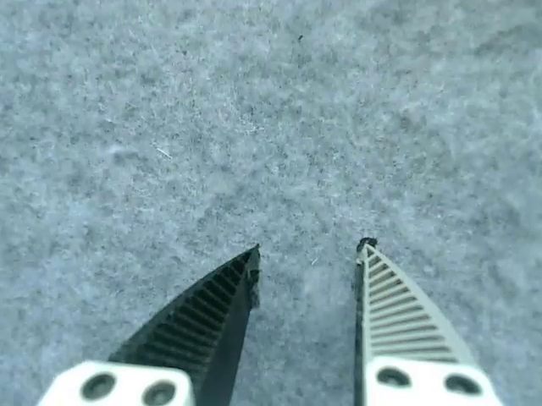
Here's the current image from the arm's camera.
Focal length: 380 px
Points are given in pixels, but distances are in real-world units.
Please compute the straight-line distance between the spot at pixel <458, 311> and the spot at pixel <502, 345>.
0.018m
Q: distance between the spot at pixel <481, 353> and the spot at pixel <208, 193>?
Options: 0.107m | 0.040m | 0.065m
0.107m
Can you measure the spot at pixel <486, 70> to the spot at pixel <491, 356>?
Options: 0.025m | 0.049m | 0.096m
0.096m
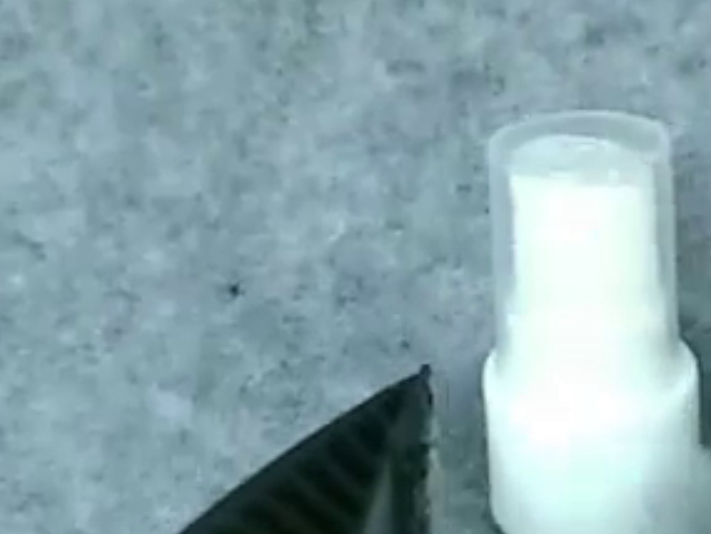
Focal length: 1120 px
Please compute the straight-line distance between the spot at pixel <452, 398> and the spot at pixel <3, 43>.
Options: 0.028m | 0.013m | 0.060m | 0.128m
0.060m
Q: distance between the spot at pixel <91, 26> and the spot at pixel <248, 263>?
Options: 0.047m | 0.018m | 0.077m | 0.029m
0.029m
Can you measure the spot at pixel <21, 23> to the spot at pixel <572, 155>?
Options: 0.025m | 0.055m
0.055m
